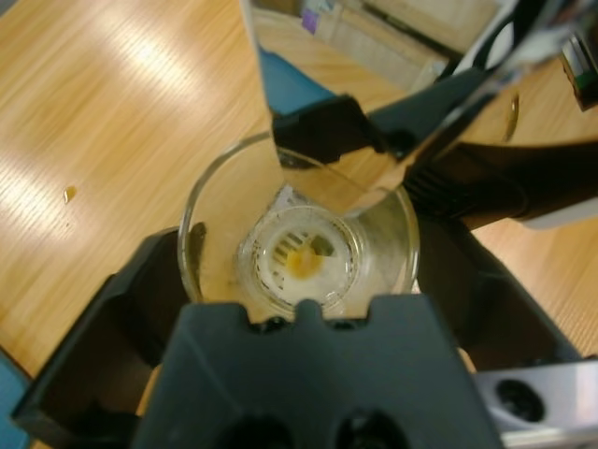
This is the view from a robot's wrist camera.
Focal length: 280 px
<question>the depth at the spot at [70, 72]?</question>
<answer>Depth: 0.218 metres.</answer>
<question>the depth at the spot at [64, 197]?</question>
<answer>Depth: 0.200 metres.</answer>
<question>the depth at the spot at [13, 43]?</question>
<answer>Depth: 0.225 metres.</answer>
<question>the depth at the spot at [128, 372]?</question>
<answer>Depth: 0.073 metres.</answer>
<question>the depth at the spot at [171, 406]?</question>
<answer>Depth: 0.043 metres.</answer>
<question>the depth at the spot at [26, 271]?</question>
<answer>Depth: 0.191 metres.</answer>
